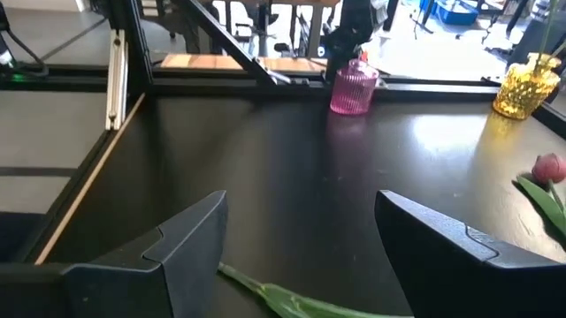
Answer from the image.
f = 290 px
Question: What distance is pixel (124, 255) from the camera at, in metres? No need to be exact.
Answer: About 0.06 metres

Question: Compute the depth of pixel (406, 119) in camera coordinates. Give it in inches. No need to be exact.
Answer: About 19 inches

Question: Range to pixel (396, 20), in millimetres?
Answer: About 3715 millimetres

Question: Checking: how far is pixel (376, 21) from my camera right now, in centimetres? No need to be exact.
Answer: About 45 centimetres

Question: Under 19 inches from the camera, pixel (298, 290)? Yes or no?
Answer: Yes

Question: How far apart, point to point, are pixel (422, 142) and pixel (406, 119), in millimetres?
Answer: About 65 millimetres

